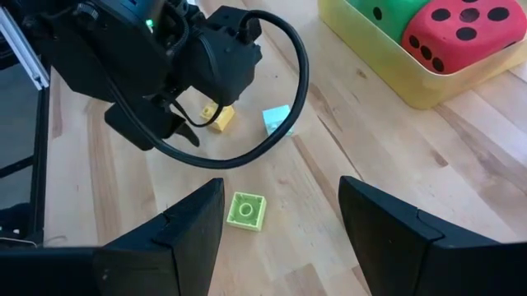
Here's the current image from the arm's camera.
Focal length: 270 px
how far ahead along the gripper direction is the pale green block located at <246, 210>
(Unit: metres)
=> 0.136
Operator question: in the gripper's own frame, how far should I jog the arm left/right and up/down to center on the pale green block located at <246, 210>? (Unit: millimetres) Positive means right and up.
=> (-26, -102)
